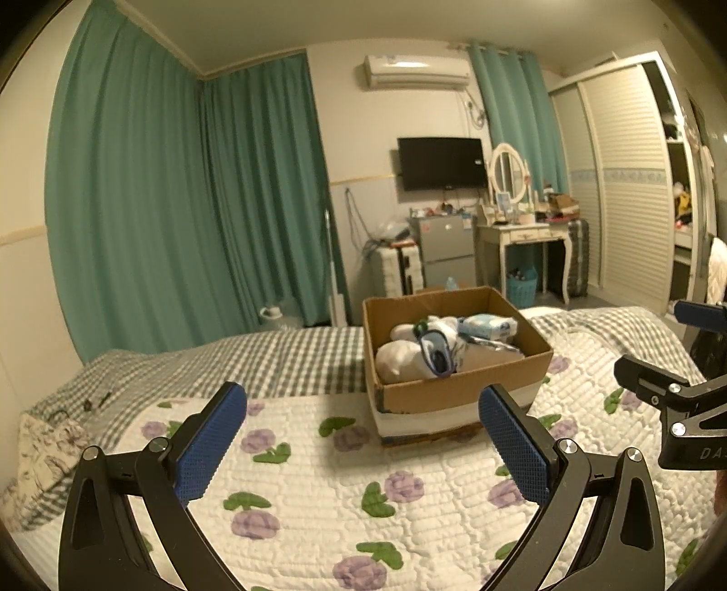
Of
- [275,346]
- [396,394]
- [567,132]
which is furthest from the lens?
[567,132]

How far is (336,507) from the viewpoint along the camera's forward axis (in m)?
0.235

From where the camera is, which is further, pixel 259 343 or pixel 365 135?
pixel 365 135

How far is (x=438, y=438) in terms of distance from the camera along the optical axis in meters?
0.306

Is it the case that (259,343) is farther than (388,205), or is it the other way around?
(388,205)

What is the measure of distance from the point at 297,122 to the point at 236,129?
501 mm

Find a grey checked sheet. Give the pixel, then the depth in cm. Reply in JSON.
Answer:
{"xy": [282, 364], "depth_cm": 47.4}

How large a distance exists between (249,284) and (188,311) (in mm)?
779

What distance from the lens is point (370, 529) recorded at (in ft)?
0.689

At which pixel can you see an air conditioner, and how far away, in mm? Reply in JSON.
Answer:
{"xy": [416, 72], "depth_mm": 1554}

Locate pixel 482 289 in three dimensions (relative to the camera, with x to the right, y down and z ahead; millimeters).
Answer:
(196, -25, 420)

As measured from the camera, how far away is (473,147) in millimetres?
1854

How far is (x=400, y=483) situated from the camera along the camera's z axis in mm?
259

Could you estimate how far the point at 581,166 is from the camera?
5.550 feet

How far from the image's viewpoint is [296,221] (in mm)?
2070

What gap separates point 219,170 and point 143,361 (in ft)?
5.792

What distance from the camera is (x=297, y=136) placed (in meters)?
1.840

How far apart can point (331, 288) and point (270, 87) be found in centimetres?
176.1

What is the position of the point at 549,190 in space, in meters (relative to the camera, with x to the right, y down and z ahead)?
(1.679, -1.013, 1.918)
